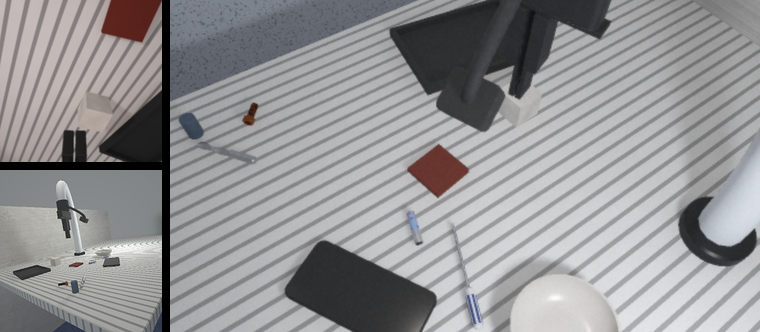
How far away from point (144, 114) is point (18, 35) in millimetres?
244

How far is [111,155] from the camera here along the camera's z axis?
374 millimetres

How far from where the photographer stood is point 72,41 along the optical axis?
23.9 centimetres

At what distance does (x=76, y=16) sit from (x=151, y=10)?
9.3 cm

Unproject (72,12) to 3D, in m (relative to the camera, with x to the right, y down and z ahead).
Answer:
(-0.011, -0.087, 0.217)

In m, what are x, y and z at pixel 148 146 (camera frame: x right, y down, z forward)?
(0.150, 0.147, 0.378)

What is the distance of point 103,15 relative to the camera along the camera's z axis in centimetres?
22.0

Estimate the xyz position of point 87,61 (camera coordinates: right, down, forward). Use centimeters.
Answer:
(1.0, -3.0, 25.7)

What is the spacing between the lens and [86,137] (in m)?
0.36

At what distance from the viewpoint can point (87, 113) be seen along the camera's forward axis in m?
0.26

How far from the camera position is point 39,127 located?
13.36 inches

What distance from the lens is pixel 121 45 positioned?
24.4 centimetres

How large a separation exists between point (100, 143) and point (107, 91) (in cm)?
14.5

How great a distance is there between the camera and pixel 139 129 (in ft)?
1.13

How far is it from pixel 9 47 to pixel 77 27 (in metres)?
0.10

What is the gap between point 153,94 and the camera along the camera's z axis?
0.30 meters
